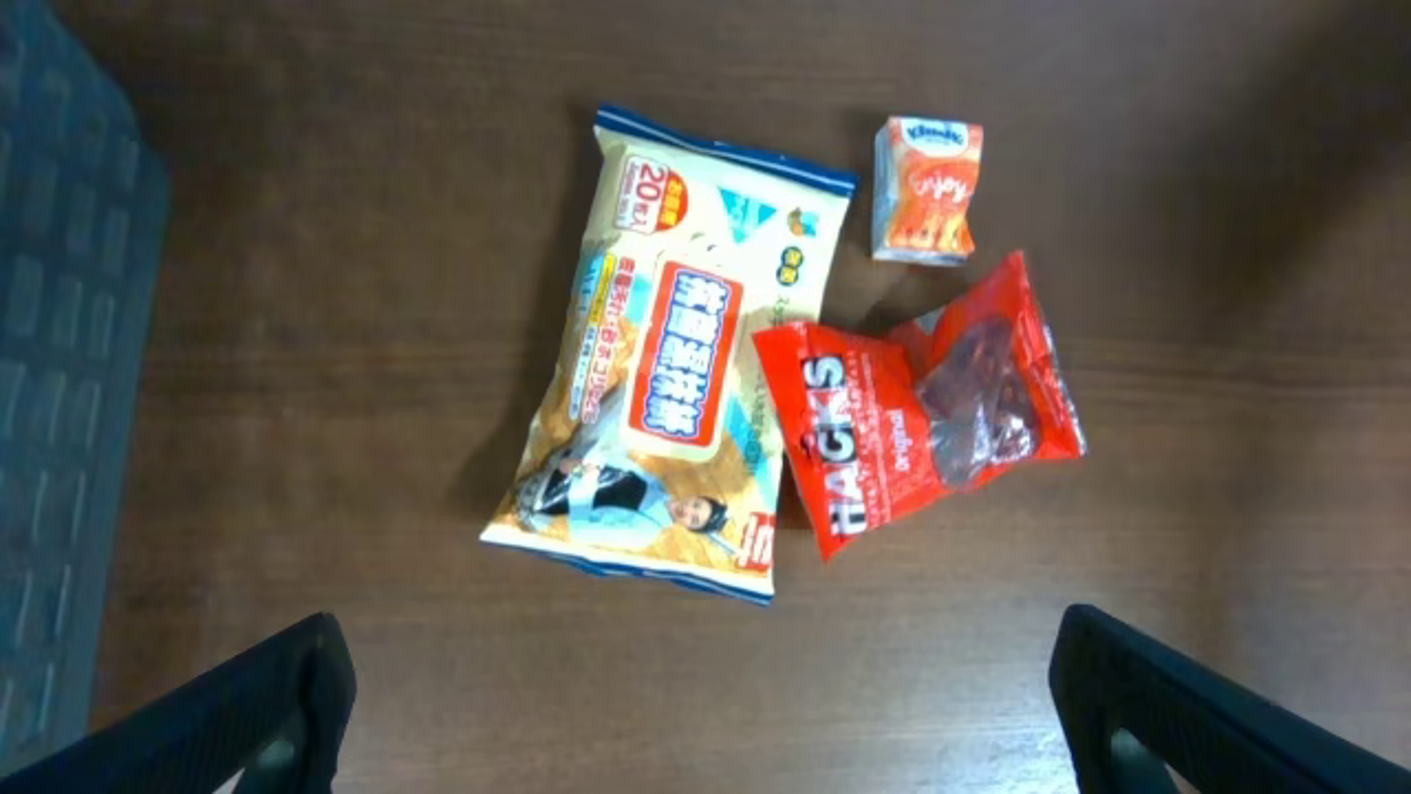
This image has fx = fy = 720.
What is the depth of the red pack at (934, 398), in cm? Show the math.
True size ≈ 12.7 cm
Opposite edges: (787, 447), (1054, 360)
Size in pixels = √((1054 - 787)² + (447 - 360)²) = 281 px
Distance from the camera = focal length × true size / size in pixels = 720 × 12.7 / 281 = 32.5 cm
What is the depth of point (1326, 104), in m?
0.450
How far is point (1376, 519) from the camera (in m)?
0.410
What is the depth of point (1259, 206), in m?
0.432
